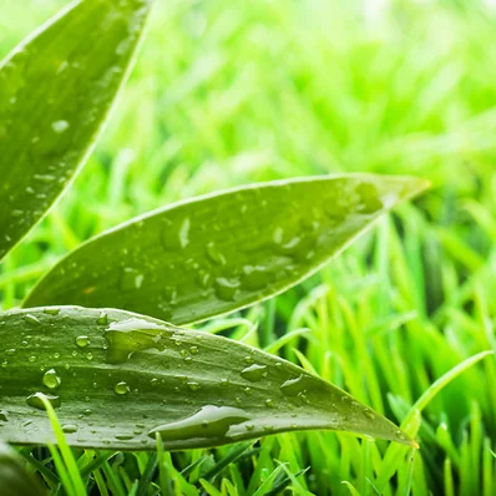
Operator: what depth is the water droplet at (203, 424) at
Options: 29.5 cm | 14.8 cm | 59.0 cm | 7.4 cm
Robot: 14.8 cm
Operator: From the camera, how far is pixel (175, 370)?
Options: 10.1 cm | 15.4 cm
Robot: 15.4 cm
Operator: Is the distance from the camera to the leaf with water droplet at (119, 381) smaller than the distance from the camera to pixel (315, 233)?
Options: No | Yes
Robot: Yes
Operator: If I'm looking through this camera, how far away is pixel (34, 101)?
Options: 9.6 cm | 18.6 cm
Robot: 18.6 cm
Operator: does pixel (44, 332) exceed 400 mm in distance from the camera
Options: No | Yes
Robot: No
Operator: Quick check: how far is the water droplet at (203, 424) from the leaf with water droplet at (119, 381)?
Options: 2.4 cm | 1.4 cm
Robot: 1.4 cm
